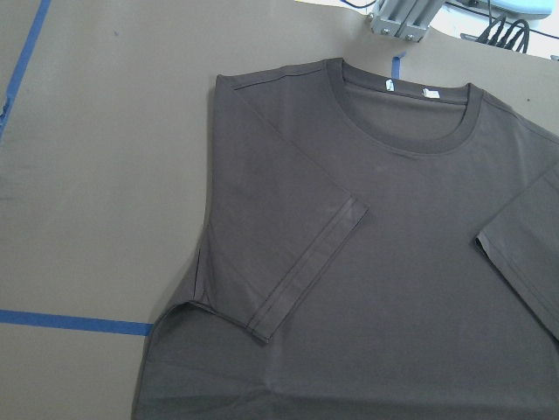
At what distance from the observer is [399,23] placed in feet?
1.606

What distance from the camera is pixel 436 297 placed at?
0.403 m

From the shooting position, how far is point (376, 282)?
15.61 inches

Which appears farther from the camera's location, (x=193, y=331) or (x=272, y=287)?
(x=272, y=287)

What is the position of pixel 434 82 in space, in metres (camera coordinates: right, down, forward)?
(0.192, -0.161, 0.504)

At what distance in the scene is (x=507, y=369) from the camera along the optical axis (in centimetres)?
39.1

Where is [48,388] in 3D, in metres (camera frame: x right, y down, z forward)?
(-0.180, 0.136, 0.314)

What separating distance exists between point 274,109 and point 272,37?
100 millimetres

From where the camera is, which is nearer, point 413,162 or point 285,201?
point 285,201

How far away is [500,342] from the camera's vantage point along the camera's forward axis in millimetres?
399

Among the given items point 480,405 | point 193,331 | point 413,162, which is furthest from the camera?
point 413,162

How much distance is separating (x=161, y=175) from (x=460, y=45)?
0.423 m

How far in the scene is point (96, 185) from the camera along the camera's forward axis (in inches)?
14.81

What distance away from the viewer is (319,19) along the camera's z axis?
19.76 inches

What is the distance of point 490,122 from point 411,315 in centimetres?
27.0

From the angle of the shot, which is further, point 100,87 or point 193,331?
point 100,87

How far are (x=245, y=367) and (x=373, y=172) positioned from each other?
238 mm

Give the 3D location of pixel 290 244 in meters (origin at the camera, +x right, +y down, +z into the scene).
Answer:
(0.010, 0.031, 0.392)

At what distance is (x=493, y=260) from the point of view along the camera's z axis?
42.9 cm

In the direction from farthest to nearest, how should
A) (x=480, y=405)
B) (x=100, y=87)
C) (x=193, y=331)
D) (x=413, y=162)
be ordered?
(x=413, y=162) > (x=100, y=87) > (x=480, y=405) > (x=193, y=331)

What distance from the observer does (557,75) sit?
1.817 feet

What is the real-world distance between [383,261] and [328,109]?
0.587 ft

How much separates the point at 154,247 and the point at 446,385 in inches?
11.70
